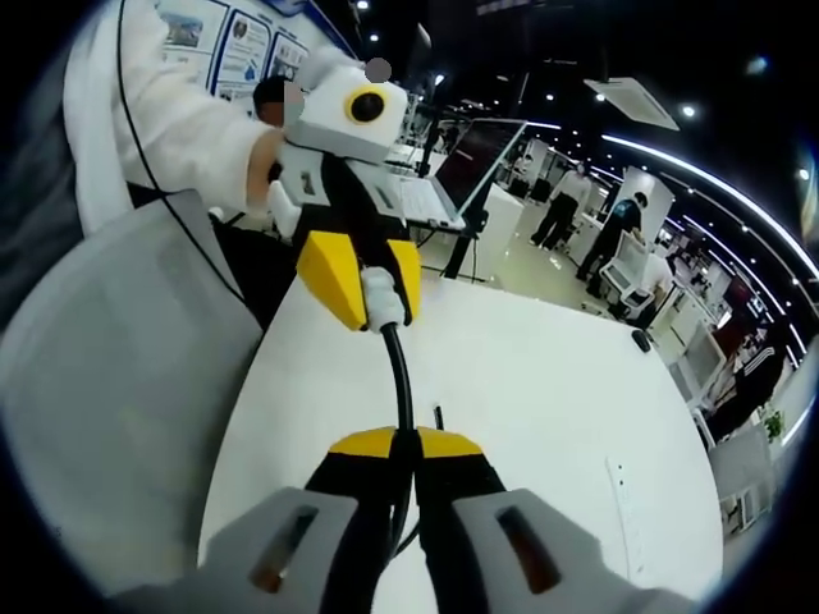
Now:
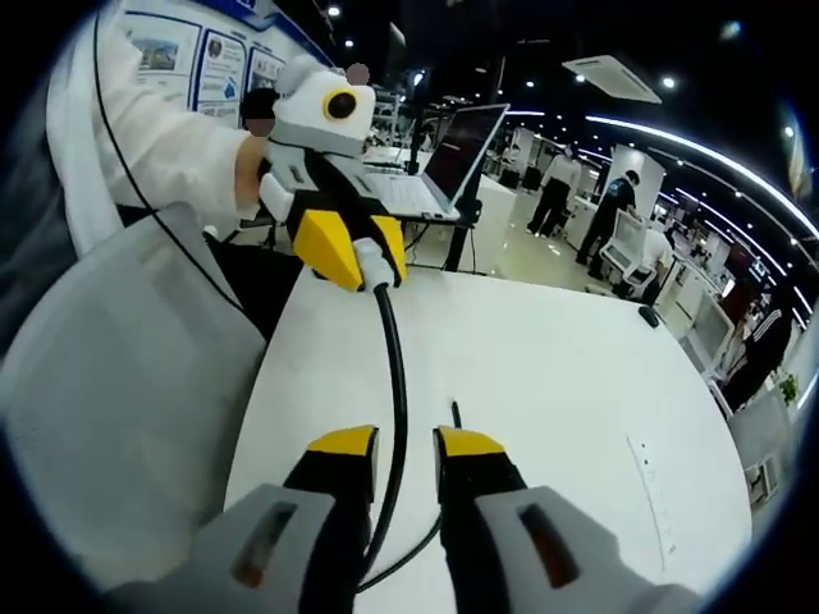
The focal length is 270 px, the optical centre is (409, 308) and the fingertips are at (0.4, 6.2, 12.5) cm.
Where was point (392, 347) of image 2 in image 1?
[398, 371]
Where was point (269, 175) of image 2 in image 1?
[277, 183]
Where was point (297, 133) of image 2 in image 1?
[315, 134]
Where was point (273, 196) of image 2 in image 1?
[279, 208]
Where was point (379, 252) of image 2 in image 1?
[391, 285]
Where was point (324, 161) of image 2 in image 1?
[344, 168]
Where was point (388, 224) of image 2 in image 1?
[405, 251]
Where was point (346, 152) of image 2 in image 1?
[368, 159]
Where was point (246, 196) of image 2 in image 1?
[257, 195]
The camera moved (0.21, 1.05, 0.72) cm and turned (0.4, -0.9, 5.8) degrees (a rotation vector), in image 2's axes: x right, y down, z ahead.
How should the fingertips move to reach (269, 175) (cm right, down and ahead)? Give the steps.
Match in image 1: (277, 183)
Lens distortion: too large to triangulate
Depth ~ 13.8 cm
Right of the camera ~ -8.8 cm
Down from the camera ~ -8.3 cm
From the fingertips = (right, down, depth) - fingertips = (-8.8, -8.3, 13.8) - (0.4, 6.2, 12.5) = (-9.2, -14.5, 1.3) cm
Between the fingers? no
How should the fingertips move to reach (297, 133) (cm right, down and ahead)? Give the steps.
Match in image 1: (315, 134)
Lens distortion: too large to triangulate
Depth ~ 15.2 cm
Right of the camera ~ -8.1 cm
Down from the camera ~ -12.6 cm
From the fingertips = (right, down, depth) - fingertips = (-8.1, -12.6, 15.2) - (0.4, 6.2, 12.5) = (-8.5, -18.8, 2.7) cm
Between the fingers? no
